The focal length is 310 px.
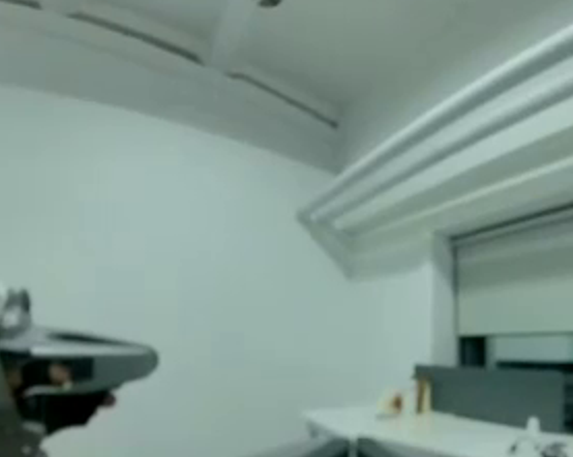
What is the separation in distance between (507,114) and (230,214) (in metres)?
1.697

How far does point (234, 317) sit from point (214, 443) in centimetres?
79.1

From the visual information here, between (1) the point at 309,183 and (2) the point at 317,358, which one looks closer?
(2) the point at 317,358

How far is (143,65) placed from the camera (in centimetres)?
229.3

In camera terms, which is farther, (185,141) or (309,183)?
(309,183)

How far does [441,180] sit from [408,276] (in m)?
0.623

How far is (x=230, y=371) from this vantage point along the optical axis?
1.803 metres

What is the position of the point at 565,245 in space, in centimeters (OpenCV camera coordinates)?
(132.6, 2.0, 114.3)

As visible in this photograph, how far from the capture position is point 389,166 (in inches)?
71.46

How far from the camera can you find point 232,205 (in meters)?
2.186

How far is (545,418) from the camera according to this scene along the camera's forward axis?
2.558ft

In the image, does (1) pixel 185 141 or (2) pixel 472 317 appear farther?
(1) pixel 185 141

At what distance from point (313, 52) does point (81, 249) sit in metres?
2.259

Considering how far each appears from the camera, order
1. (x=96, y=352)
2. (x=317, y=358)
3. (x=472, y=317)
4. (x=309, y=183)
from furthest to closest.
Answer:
(x=309, y=183)
(x=317, y=358)
(x=472, y=317)
(x=96, y=352)

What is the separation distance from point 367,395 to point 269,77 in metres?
2.801

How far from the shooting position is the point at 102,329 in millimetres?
1617

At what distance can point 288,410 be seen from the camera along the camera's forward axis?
1.846 metres

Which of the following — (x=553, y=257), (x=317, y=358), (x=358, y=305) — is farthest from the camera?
(x=358, y=305)

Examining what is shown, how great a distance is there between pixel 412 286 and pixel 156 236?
160.0 cm

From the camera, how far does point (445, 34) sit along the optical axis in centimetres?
194.7

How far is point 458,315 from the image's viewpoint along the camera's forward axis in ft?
5.336

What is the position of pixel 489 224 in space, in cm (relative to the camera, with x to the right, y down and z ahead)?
(111.4, -6.1, 152.1)

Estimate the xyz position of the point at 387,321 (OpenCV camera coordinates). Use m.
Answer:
(0.657, 0.602, 1.898)
